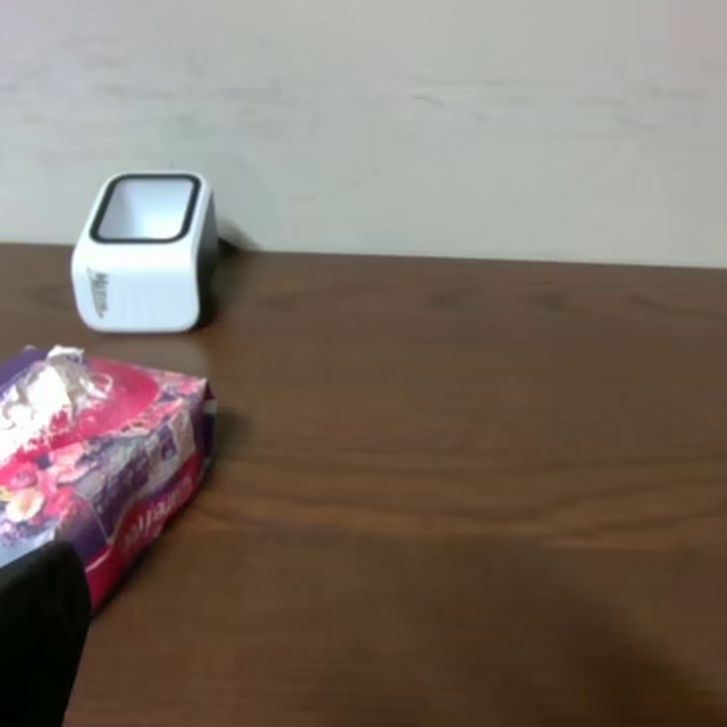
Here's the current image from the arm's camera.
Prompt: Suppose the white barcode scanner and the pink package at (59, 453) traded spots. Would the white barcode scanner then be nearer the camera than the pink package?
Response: Yes

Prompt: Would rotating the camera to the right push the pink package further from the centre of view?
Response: Yes

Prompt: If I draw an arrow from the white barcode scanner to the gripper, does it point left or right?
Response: Right

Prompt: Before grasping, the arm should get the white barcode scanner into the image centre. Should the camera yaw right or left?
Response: Left

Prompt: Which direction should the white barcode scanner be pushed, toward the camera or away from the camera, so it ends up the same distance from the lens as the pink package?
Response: Toward the camera

